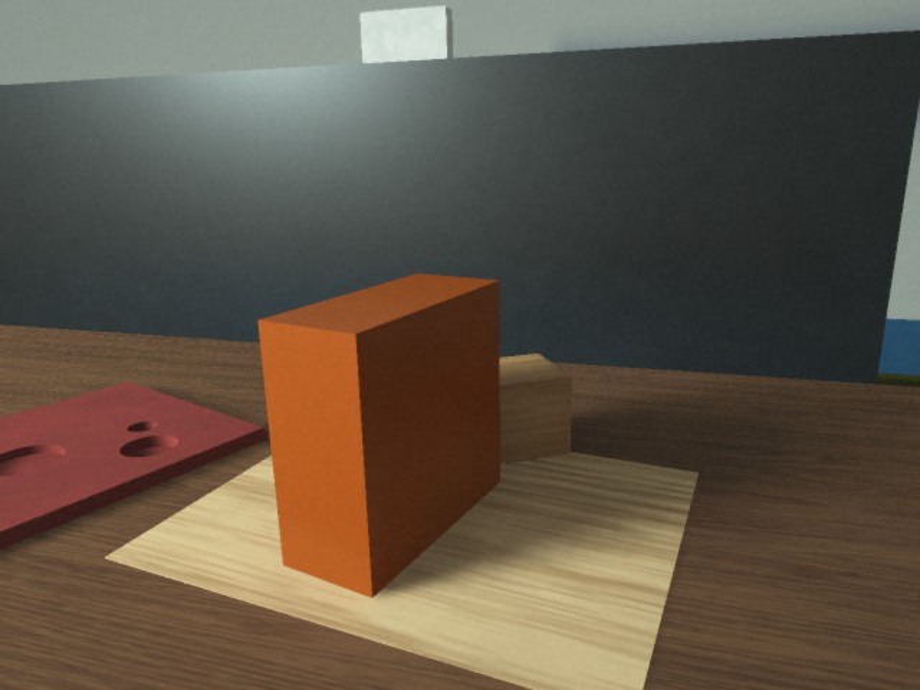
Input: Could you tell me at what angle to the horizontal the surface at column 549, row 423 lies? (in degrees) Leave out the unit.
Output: 90
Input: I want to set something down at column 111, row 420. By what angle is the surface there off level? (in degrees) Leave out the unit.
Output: 0
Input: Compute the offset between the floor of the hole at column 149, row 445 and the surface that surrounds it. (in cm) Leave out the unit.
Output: 0.8
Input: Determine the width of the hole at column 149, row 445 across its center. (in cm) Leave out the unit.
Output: 3.7
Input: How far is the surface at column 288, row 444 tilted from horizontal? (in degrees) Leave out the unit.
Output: 90
